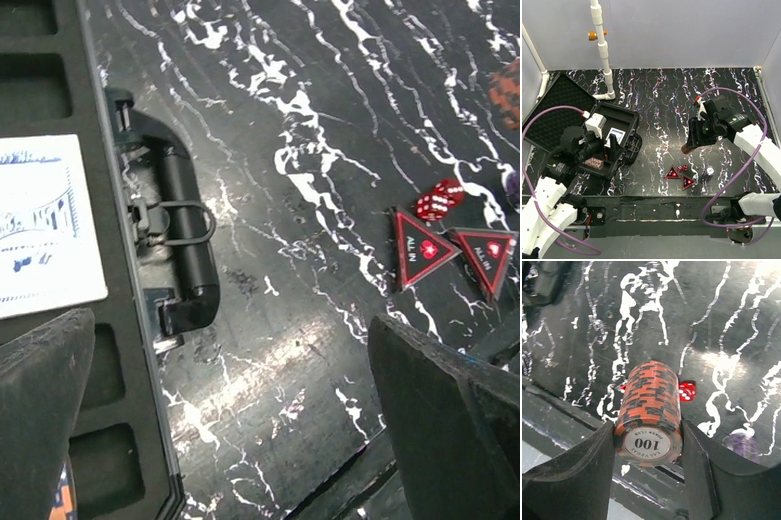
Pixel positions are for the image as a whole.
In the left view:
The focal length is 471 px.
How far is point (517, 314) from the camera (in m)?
0.399
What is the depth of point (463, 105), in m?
0.427
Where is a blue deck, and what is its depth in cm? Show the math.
Location: (20, 227)
Endpoints: (11, 137), (37, 311)
Size in pixels = √((37 − 11)² + (311 − 137)²) = 176 px
True size ≈ 9.1 cm
Depth = focal length × true size / size in pixels = 471 × 9.1 / 176 = 24.4 cm
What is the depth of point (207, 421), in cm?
30.1
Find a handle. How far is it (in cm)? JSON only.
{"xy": [181, 232], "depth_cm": 29.7}
